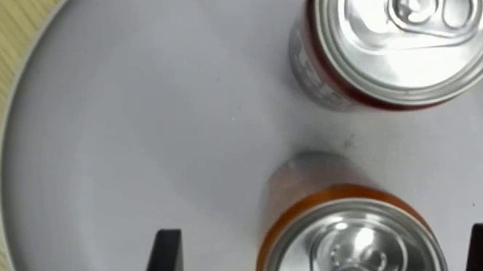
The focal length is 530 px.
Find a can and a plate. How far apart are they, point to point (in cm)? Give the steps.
Can: at (352, 268), depth: about 15.7 cm
Plate: at (161, 112), depth: about 25.6 cm
Difference across the image: about 9.1 cm
Depth difference = 25.6 - 15.7 = 9.9 cm
Straight-line distance = sqrt(difference across the image^2 + depth difference^2) = sqrt(9.1^2 + 9.9^2) = 13.4 cm
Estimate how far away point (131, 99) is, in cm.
25.6
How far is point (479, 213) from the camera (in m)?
0.253
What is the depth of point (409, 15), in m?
0.143
